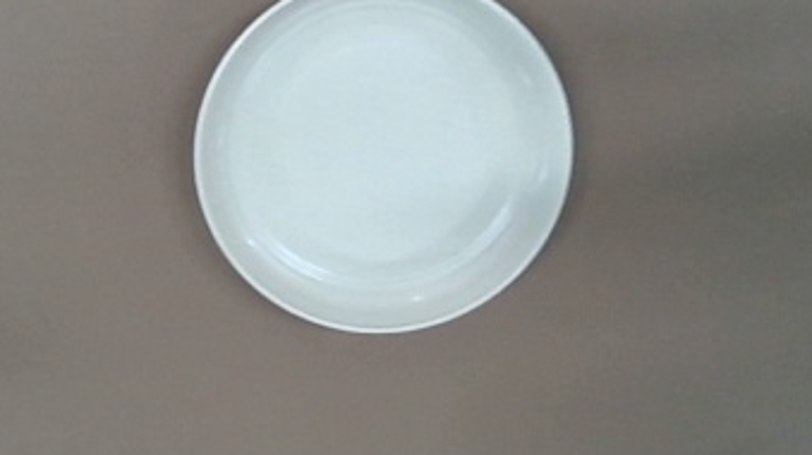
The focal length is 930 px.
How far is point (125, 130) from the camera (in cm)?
51.0
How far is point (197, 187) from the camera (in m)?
0.519
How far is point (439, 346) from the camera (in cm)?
54.1
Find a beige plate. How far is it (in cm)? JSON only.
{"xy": [384, 147], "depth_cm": 50.6}
